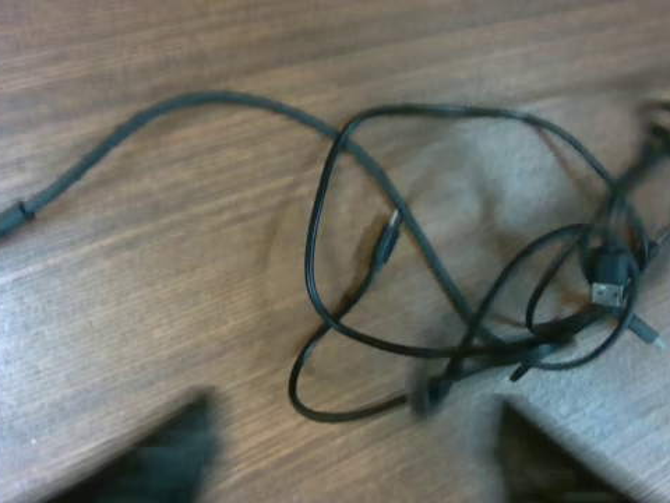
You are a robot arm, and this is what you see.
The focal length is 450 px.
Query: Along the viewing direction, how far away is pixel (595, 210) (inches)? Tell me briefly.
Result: The estimated depth of pixel (595, 210) from the camera is 9.3 inches.
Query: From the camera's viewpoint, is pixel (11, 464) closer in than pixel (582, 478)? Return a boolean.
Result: false
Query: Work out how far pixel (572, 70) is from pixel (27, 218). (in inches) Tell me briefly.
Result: The 3D distance between pixel (572, 70) and pixel (27, 218) comes to 10.0 inches.
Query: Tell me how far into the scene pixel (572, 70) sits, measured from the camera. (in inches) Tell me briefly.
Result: The range from the camera to pixel (572, 70) is 9.0 inches.
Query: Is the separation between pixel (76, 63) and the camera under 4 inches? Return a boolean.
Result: false
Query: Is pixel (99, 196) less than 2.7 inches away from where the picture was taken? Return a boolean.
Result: false
